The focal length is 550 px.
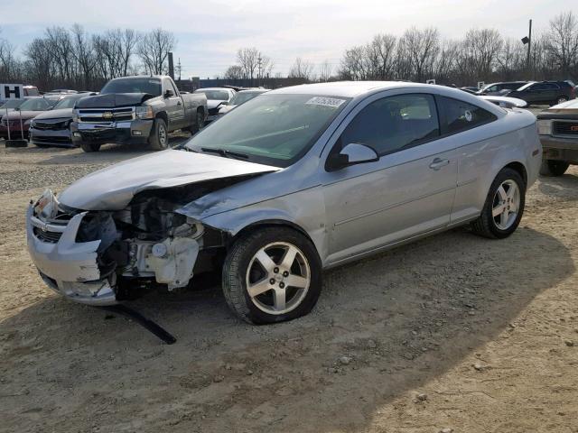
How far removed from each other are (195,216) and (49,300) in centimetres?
166

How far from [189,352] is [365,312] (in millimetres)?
1257

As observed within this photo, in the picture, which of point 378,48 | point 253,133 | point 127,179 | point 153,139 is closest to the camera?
point 127,179

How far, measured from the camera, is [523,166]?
536 centimetres

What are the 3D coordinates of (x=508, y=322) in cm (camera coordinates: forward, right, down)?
(361, 146, 70)

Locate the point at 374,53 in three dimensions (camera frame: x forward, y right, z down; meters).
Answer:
(69.50, 10.88, -20.78)

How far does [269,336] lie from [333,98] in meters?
1.96

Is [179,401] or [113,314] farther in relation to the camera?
[113,314]

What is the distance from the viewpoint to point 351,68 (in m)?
65.7

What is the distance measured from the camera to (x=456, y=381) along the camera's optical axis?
296cm

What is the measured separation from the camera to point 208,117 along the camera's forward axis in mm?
17359

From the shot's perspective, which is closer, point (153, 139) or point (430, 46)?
point (153, 139)

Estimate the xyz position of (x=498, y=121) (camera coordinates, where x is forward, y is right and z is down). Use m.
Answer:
(5.19, 1.99, -0.91)

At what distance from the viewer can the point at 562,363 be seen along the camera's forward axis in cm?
311

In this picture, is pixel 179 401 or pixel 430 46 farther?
pixel 430 46

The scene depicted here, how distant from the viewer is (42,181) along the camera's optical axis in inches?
378

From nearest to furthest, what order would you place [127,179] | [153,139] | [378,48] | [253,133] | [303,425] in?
[303,425], [127,179], [253,133], [153,139], [378,48]

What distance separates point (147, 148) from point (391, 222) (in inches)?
474

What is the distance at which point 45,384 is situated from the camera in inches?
121

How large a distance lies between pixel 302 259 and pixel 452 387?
1.27m

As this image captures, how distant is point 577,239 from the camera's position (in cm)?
534

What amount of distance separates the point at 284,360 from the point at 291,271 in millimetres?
705

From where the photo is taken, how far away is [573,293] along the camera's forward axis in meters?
4.05
